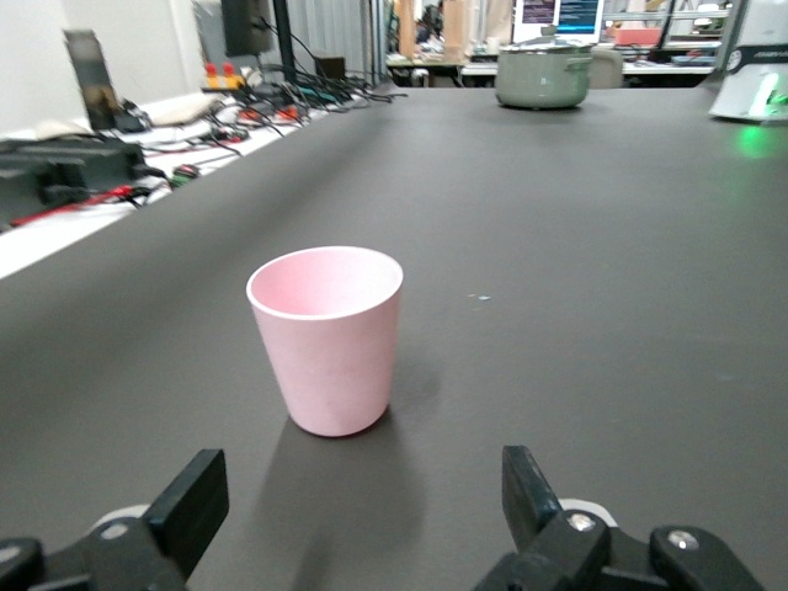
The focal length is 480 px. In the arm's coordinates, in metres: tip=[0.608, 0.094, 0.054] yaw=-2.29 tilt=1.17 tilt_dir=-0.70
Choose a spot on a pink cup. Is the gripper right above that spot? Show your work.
Pink cup: pixel (324, 302)
Going straight down, the gripper lands at: (378, 571)
Offset right in the picture ≈ -0.031 m
Offset up in the picture ≈ 0.126 m
Picture right, in the arm's axes = (cos(yaw), sin(yaw)) = (cos(-2.29), sin(-2.29)) = (-0.659, -0.752)
Picture up, in the arm's axes = (-sin(yaw), cos(yaw)) = (0.752, -0.659)
Move = offset right × picture right + offset up × picture up = -0.031 × (-0.659, -0.752) + 0.126 × (0.752, -0.659) = (0.115, -0.060) m
Goal = tip + move = (0.608, 0.094) + (0.115, -0.060) = (0.723, 0.034) m
Distance to move = √(0.115² + (-0.060)²) = 0.130 m
Lined up (within 0.02 m)? 0.130 ≥ 0.02, so no
